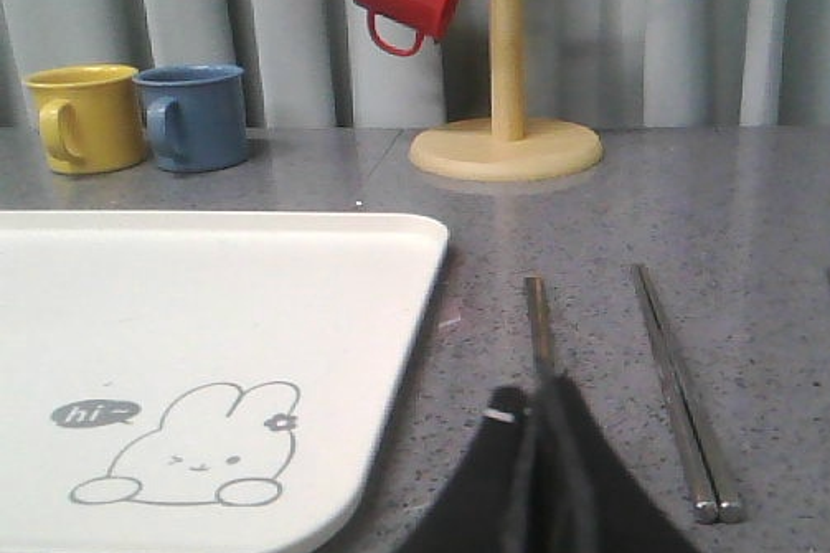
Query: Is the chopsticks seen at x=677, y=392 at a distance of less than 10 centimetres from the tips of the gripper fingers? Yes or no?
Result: no
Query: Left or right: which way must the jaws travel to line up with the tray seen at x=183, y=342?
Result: left
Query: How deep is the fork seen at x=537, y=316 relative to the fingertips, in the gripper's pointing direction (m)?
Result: 0.235 metres
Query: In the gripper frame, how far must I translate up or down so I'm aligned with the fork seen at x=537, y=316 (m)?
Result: down by 0.100 metres
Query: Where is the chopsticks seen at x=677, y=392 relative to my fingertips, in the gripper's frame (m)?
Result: right by 0.054 metres, down by 0.097 metres, forward by 0.168 metres
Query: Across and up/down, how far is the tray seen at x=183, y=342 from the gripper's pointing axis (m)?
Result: left by 0.151 metres, down by 0.102 metres
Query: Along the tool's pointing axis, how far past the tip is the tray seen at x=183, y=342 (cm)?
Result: 21.4 centimetres
